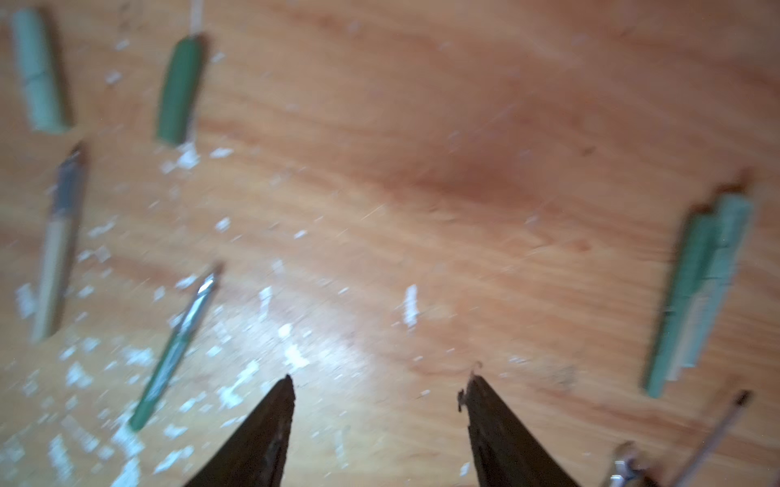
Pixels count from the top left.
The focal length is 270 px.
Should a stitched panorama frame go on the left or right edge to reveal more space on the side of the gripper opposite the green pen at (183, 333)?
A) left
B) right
B) right
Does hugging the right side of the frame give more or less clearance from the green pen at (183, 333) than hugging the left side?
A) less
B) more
B) more
